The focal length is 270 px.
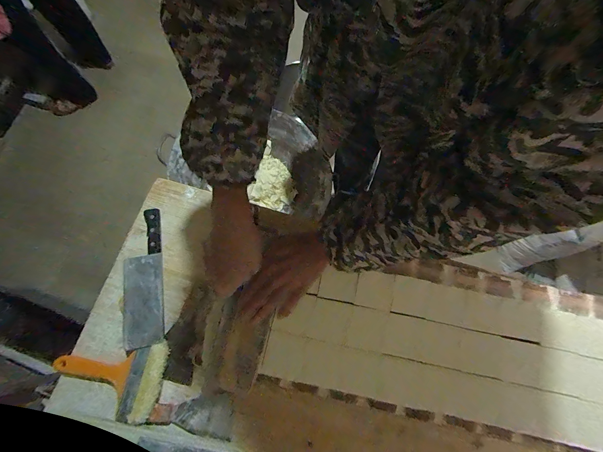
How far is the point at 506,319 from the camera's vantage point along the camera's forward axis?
513 millimetres

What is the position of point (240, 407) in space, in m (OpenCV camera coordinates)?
(-0.110, 0.325, 0.487)

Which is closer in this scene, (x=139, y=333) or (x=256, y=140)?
(x=256, y=140)

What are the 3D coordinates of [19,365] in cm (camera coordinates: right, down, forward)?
(-78.5, 38.7, 75.4)

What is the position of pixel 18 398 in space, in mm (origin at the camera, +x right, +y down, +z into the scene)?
(-798, 487, 765)

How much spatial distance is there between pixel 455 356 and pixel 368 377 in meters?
0.162

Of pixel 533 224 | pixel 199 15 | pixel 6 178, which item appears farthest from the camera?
pixel 6 178

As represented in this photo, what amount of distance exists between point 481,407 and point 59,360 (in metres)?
0.762

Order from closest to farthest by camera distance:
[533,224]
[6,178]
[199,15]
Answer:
[533,224] < [199,15] < [6,178]

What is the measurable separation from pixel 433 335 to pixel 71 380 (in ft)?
2.222

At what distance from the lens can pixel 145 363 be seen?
49.6 cm

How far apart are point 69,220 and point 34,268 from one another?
5.99 inches

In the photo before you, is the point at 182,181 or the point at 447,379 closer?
the point at 447,379

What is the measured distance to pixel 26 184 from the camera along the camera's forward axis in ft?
2.071

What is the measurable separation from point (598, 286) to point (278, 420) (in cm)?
125.5

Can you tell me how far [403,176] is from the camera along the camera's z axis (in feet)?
1.177

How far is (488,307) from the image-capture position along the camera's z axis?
20.59 inches

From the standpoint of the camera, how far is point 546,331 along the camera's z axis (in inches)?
19.90

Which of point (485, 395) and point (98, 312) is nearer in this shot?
point (485, 395)

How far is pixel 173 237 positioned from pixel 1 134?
37.5 centimetres

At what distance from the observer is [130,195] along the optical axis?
0.862m

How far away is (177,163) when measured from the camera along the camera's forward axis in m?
0.841

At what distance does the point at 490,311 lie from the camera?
519mm
